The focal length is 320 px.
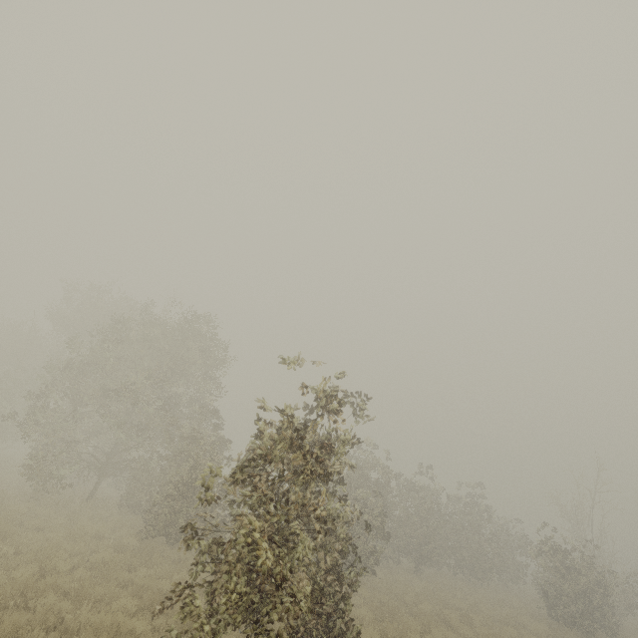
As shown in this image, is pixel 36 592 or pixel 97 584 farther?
pixel 97 584

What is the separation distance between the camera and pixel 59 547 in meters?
10.3

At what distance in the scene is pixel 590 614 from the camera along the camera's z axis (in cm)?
1794

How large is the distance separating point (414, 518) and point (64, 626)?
2087cm

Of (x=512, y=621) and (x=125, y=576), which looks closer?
(x=125, y=576)

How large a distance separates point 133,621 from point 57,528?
788 centimetres

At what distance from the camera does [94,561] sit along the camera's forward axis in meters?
9.91

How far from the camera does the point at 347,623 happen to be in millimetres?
7625

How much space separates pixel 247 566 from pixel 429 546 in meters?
22.0

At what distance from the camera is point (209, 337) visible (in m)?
21.5

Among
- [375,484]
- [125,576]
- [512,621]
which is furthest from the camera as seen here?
[375,484]

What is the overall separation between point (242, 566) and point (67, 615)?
5183mm

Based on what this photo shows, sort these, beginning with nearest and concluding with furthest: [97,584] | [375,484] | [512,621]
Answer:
1. [97,584]
2. [512,621]
3. [375,484]

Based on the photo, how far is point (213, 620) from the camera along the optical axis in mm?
5363

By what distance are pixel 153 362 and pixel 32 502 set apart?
7915 mm

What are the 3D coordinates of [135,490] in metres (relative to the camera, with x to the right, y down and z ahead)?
(-10.12, 9.46, 17.55)

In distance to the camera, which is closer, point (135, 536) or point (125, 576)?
point (125, 576)

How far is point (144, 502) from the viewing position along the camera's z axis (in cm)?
1794

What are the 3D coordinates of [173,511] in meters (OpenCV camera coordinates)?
(-6.33, 8.41, 13.91)

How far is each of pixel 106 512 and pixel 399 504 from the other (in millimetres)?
17800

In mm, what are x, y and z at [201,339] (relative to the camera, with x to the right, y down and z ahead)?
(-7654, 1335, 20844)

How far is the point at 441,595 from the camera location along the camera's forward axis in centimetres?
1719

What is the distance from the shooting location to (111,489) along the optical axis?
2411cm
